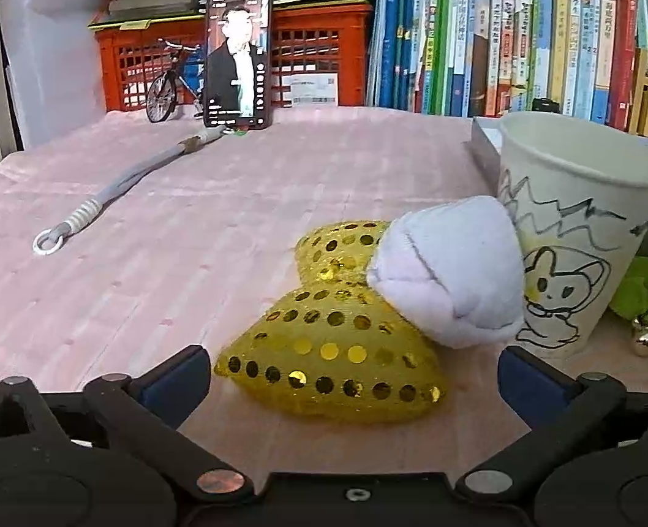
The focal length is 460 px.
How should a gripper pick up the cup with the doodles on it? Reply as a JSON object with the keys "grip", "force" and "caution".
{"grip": "close the jaws around opposite sides of the cup", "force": "light", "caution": "keep it upright in case there is something inside, and avoid crushing the sides"}
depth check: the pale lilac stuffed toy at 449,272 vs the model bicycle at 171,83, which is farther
The model bicycle.
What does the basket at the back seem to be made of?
Plastic
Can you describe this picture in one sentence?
A gripper faces a shiny yellow and white soft item on a pink-covered surface, with a cup to the right and a row of books and a basket behind.
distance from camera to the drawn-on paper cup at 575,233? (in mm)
Roughly 141 mm.
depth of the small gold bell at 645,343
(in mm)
Roughly 164 mm.
